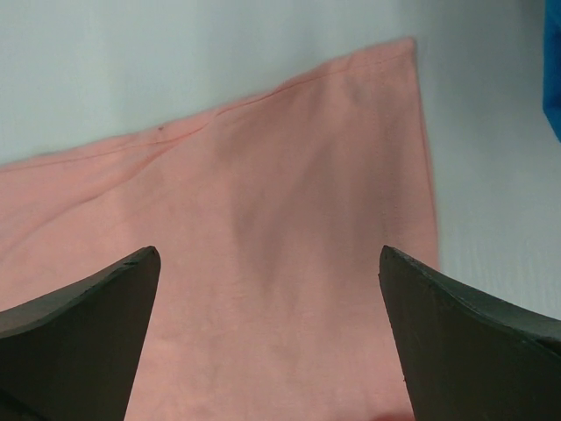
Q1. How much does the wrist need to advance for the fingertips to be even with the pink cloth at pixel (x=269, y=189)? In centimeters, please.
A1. 5.9

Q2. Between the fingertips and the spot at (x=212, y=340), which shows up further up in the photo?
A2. the fingertips

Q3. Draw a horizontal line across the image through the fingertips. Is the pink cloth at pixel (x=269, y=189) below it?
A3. no

